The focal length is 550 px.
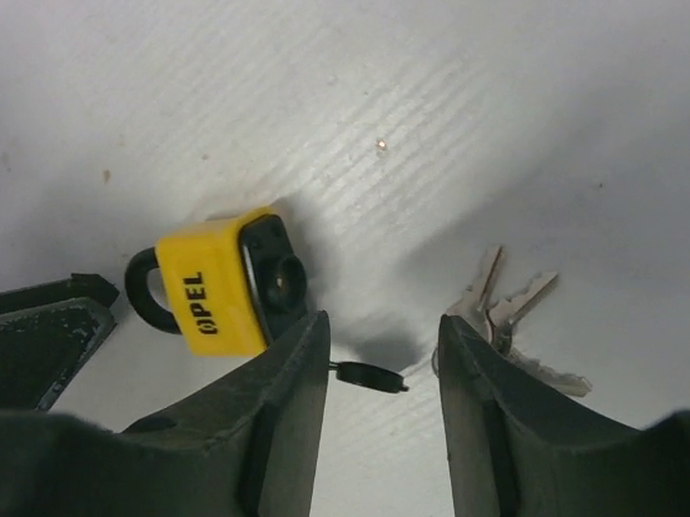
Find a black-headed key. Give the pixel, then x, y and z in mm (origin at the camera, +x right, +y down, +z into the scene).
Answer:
(368,377), at (9, 41, 188)

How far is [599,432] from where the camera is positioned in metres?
0.070

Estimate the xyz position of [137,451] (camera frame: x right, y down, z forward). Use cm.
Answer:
(-1.6, 1.5, 4.4)

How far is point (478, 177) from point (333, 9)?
0.069 m

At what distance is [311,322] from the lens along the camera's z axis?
135 mm

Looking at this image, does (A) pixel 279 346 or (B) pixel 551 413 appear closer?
(B) pixel 551 413

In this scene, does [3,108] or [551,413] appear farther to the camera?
[3,108]

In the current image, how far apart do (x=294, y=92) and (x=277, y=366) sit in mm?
107

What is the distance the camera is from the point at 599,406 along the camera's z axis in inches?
6.89

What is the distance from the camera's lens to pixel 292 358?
10.7 cm

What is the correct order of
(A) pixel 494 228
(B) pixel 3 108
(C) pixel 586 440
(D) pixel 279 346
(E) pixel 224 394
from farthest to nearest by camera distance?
(B) pixel 3 108
(A) pixel 494 228
(D) pixel 279 346
(E) pixel 224 394
(C) pixel 586 440

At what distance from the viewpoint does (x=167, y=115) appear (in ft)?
0.646

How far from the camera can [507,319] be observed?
0.577 feet

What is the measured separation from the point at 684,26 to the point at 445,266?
3.83 inches

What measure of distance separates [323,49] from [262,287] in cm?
7.8

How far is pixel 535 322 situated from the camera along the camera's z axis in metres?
0.174

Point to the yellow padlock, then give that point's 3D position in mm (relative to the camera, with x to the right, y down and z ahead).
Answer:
[221,282], at (-38, 7, 174)

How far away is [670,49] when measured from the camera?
0.468ft

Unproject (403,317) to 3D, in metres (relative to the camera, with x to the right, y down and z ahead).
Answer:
(0.021, 0.020, 0.189)
